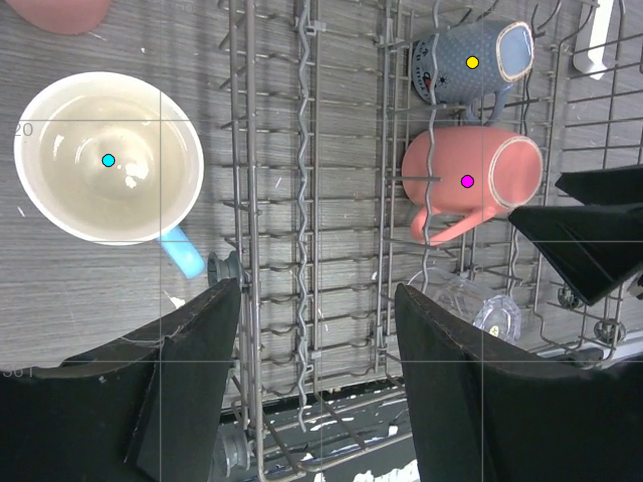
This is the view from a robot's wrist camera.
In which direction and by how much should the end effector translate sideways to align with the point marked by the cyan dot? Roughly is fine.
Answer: left: 15 cm
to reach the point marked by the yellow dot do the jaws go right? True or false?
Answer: true
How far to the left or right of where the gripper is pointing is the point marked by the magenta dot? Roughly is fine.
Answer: right: 12 cm
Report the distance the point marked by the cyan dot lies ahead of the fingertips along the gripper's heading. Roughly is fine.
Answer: about 13 cm
